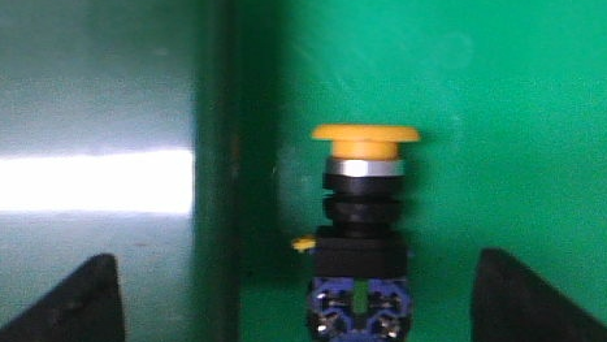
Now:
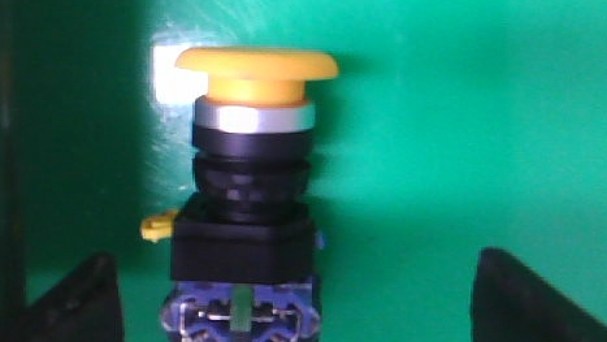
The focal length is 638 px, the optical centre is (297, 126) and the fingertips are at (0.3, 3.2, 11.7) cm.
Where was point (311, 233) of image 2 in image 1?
[404, 246]
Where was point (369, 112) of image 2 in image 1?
[439, 170]
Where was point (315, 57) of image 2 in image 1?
[402, 128]
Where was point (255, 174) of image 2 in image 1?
[368, 204]
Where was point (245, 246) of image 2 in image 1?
[361, 252]
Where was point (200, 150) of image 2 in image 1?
[330, 190]
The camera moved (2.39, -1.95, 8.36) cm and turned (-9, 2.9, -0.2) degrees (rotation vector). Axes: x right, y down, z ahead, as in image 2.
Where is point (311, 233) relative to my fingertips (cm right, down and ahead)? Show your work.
Match in image 1: (404, 246)
Lens distortion: small
With the camera's turn undone = (404, 246) rotated by (9, -2.9, 0.2) degrees = (369, 144)
Disparity in y = 144 - 233 = -89 px
Pixels from centre = 144 - 126 = 18 px
Depth = (focal length * move down - pixels from centre * move ahead) / disparity = (638 * (-1.95) - 18 * 8.36) / (-89) = (-1244.1 - 150.48) / (-89) = -1394.58 / (-89) = 15.7 cm
Right of the camera = (x - centre x) * depth / focal length = (311 - 297) * 15.7 / 638 = 0.3 cm
Down from the camera = (y - centre y) * depth / focal length = (233 - 126) * 15.7 / 638 = 2.6 cm
From the fingertips = (right, down, depth) - fingertips = (0.3, 2.6, 15.7) - (0.3, 3.2, 11.7) = (0.0, -0.6, 4.0) cm
Between the fingers? no
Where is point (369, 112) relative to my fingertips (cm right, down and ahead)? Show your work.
Match in image 1: (439, 170)
Lens distortion: small
With the camera's turn undone = (439, 170) rotated by (9, -2.9, 0.2) degrees = (406, 70)
Disparity in y = 70 - 112 = -42 px
Pixels from centre = 70 - 126 = -56 px
Depth = (focal length * move down - pixels from centre * move ahead) / disparity = (638 * (-1.95) - (-56) * 8.36) / (-42) = (-1244.1 - (-468.16)) / (-42) = -775.94 / (-42) = 18.5 cm
Right of the camera = (x - centre x) * depth / focal length = (369 - 297) * 18.5 / 638 = 2.1 cm
Down from the camera = (y - centre y) * depth / focal length = (112 - 126) * 18.5 / 638 = -0.4 cm
From the fingertips = (right, down, depth) - fingertips = (2.1, -0.4, 18.5) - (0.3, 3.2, 11.7) = (1.8, -3.6, 6.8) cm
Between the fingers? no
